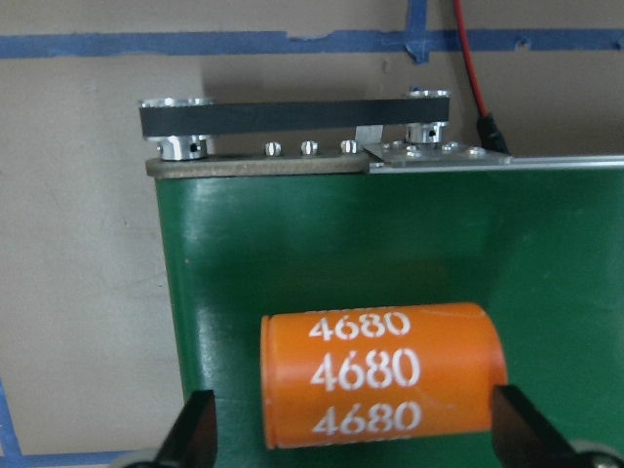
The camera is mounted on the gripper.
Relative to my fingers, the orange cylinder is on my right.
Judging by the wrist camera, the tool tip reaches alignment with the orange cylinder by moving up.
